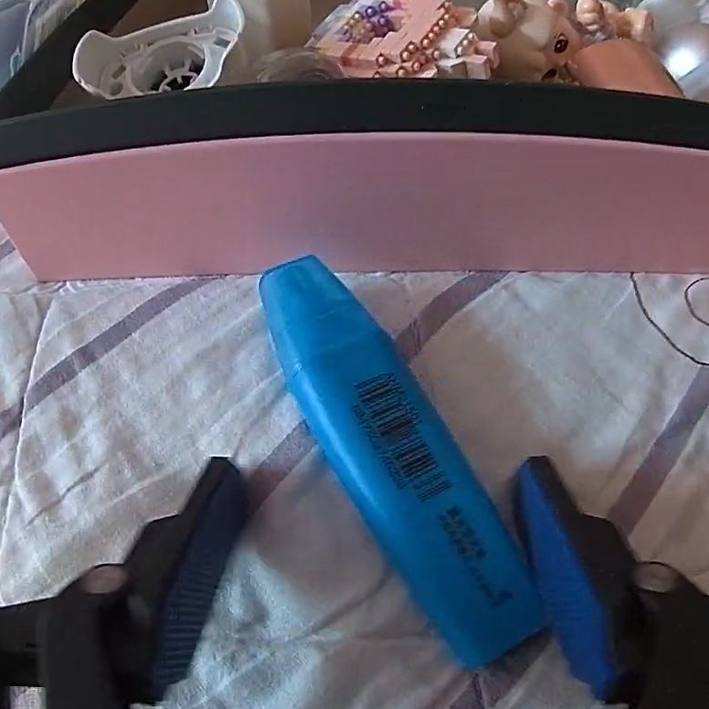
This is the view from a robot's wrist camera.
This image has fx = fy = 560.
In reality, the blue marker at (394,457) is 24 mm wide.
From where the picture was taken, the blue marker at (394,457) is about 109 mm away.
